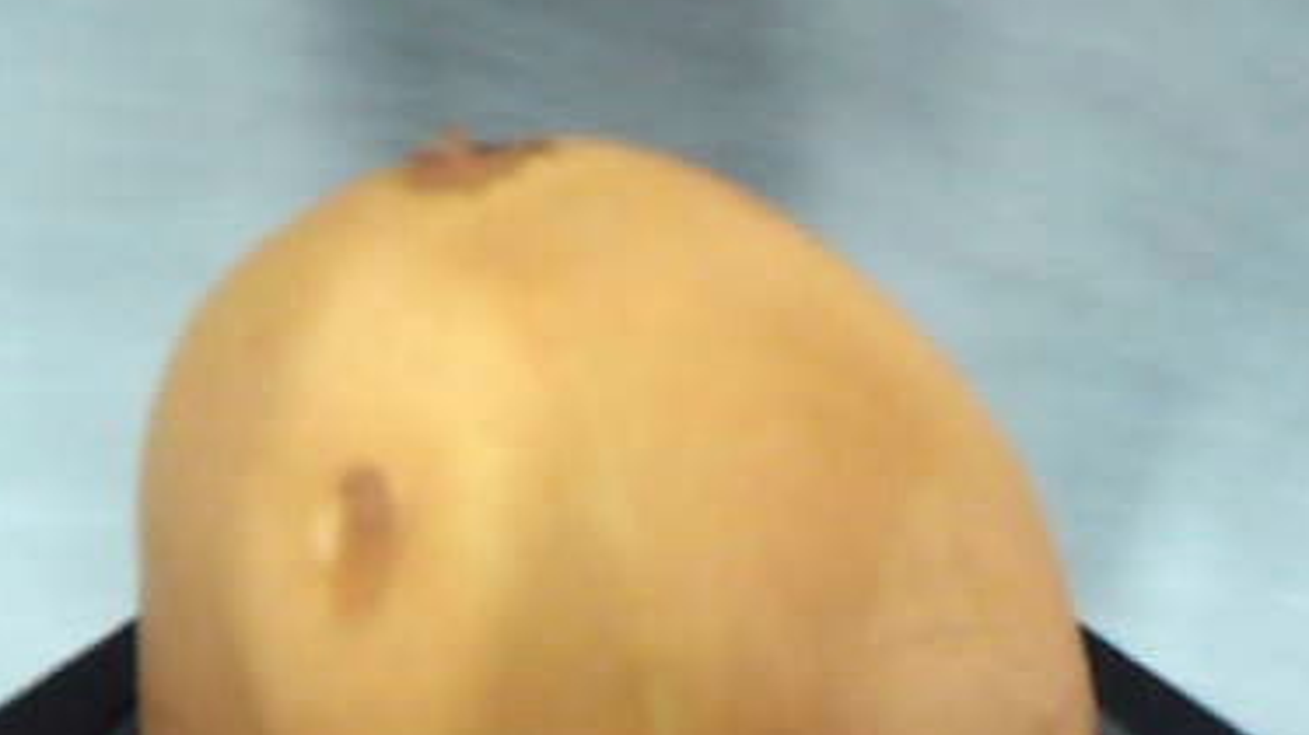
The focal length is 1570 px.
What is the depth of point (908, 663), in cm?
7.9
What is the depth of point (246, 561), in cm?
8.3
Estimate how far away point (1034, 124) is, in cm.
14.5
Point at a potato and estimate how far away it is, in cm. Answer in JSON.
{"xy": [621, 659], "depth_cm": 7.3}
